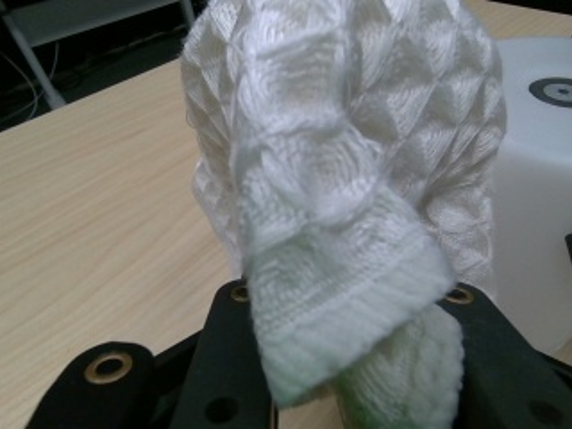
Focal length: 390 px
**Question:** Need depth of point (258,354) from the camera. (Unit: m) Tell me briefly.
**Answer:** Its depth is about 0.066 m.

**Question:** What distance is point (431,154) from the camera at (m)? Tell me briefly.
**Answer:** It's about 0.084 m away.

**Question:** i need the depth for point (306,310)
(Unit: m) Tell me briefly.
**Answer:** Estimated at 0.058 m.

**Question:** I'm checking: the cloth at (345,222) further than 0.03 m from the camera?
**Answer:** Yes

**Question:** Could you estimate how far point (435,70) is from the camera (m)? Tell me briefly.
**Answer:** Point (435,70) sits about 0.080 m away.

**Question:** Guess how far point (315,67) is from the lens. (Unit: m) Tell me briefly.
**Answer:** I'd estimate 0.067 m.

